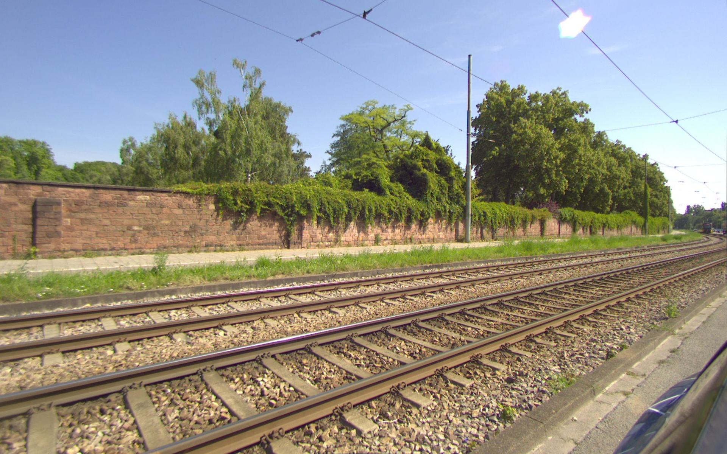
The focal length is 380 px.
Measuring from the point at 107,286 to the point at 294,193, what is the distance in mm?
8934

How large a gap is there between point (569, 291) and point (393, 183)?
1216 cm

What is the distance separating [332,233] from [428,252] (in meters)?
5.77

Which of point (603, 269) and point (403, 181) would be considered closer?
point (603, 269)

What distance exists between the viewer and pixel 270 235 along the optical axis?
1497cm

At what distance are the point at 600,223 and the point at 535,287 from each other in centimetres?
4298

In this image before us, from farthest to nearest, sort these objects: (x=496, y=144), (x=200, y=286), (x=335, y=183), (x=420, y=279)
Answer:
(x=496, y=144), (x=335, y=183), (x=420, y=279), (x=200, y=286)

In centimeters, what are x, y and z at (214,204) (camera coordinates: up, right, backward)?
(62, -512, -1339)

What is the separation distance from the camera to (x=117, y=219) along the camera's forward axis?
11692mm

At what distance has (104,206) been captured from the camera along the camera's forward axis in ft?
37.6

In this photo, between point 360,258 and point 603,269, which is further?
point 603,269

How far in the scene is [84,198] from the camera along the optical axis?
11139 mm

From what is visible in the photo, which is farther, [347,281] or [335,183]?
[335,183]

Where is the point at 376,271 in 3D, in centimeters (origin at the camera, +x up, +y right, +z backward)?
(-134, 52, -1064)

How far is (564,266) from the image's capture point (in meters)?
13.2

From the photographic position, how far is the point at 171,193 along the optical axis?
12.7 metres

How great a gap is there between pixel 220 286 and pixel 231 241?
21.3ft

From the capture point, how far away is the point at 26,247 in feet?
33.6

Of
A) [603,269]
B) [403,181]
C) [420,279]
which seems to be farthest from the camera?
[403,181]

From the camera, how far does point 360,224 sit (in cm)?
1824

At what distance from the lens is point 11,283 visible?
6.32m

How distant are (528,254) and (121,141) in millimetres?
82693

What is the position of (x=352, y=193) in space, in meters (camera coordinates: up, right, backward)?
(1.37, -0.31, -18.07)
